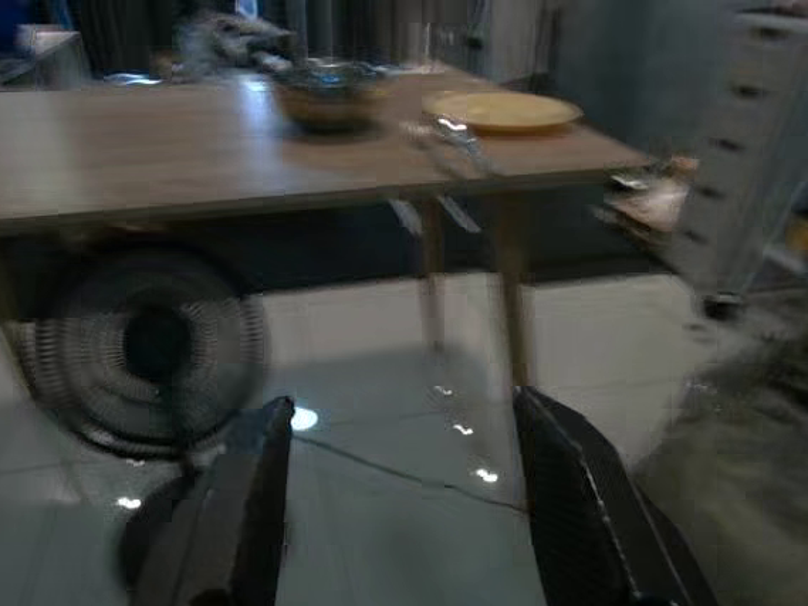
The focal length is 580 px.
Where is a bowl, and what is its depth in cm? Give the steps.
Location: (323, 95)
Edges: (277, 95), (379, 95)
Apparent span = 379 - 277 = 102 px
Real span ≈ 13.9 cm
Depth = focal length × real span / apparent span = 580 × 13.9 / 102 = 79.0 cm
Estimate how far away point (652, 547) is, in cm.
7.1
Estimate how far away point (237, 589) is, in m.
0.068
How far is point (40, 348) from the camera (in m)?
0.784
